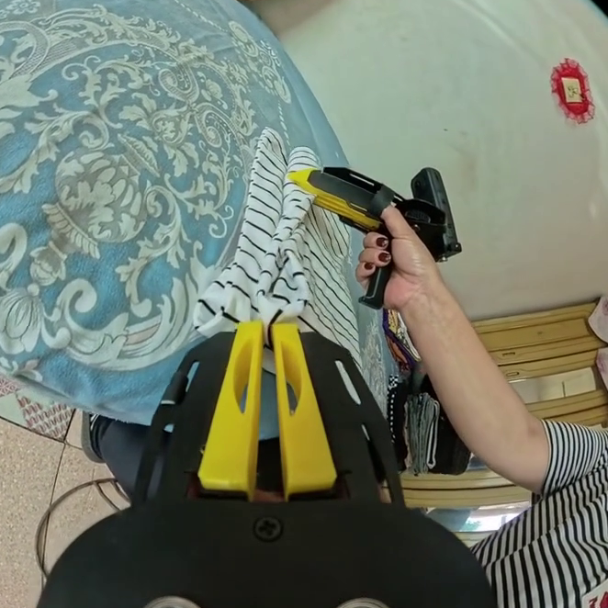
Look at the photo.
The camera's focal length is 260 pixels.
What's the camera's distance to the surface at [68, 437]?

50.6 cm

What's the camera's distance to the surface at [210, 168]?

31.2 cm

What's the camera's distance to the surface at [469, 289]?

197.4 cm

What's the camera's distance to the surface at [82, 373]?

14.4 cm

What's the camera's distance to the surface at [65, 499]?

41.7 cm

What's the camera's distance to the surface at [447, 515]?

150.0 cm

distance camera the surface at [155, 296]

20.2 cm

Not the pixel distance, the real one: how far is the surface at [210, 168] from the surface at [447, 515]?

261.8 cm

